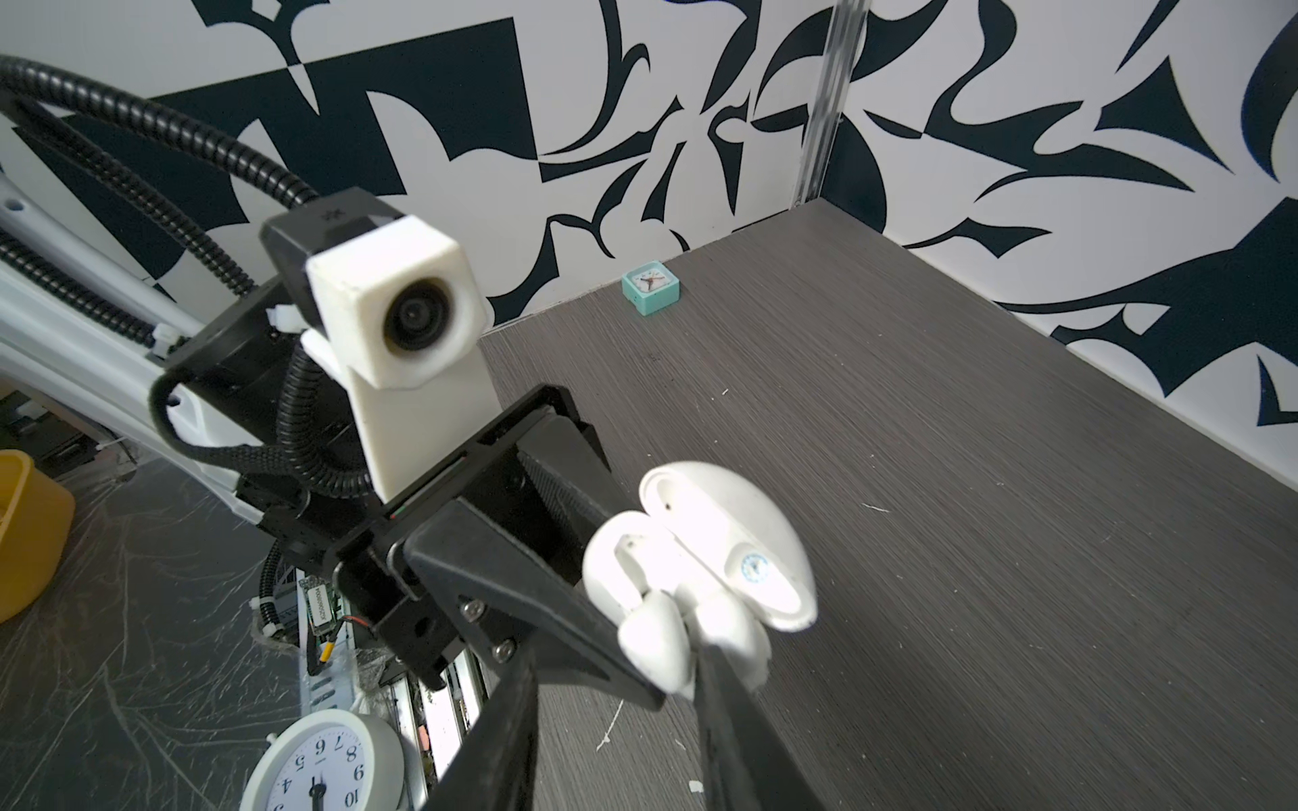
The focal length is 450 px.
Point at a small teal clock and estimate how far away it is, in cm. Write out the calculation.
Location: (651, 288)
Opposite edges: (628, 299), (674, 276)
Size in pixels = sqrt((674 - 628)**2 + (299 - 276)**2) = 51 px
Real size ~ 6.9 cm
Distance = focal length * real size / size in pixels = 450 * 6.9 / 51 = 60.9 cm
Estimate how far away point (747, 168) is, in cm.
73.8
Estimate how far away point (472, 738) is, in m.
0.07
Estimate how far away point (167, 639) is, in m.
0.39
